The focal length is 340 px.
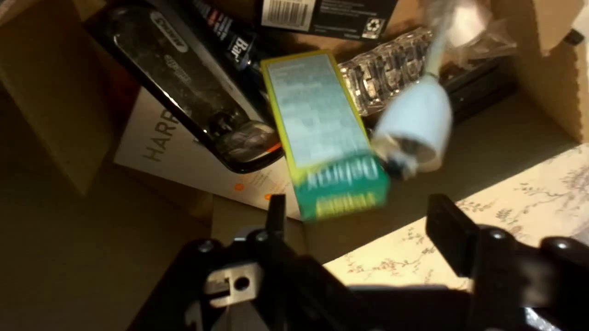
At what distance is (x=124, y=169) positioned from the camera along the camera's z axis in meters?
0.30

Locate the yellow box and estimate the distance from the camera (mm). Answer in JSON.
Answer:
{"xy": [317, 110], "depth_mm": 211}

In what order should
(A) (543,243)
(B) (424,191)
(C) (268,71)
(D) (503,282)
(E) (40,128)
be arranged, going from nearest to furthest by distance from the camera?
(D) (503,282) < (A) (543,243) < (E) (40,128) < (C) (268,71) < (B) (424,191)

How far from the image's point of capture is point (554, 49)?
7.91 inches

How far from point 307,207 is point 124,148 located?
0.17 m

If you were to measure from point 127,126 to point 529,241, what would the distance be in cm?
54.3

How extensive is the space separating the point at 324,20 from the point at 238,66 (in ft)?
0.22

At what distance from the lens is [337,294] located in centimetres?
8.3

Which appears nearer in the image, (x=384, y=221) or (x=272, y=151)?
(x=272, y=151)

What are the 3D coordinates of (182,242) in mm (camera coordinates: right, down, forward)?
(-106, 70, 315)

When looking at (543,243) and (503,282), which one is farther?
(543,243)

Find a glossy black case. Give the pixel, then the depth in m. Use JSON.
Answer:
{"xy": [183, 78], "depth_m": 0.215}

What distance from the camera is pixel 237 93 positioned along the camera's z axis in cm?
22.7

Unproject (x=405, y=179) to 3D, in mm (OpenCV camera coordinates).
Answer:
(100, 10, 310)

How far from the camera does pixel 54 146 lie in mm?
198

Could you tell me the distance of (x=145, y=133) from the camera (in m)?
0.27

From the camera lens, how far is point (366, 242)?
0.30 meters

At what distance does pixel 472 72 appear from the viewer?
0.28 meters

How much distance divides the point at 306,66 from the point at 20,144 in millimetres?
217
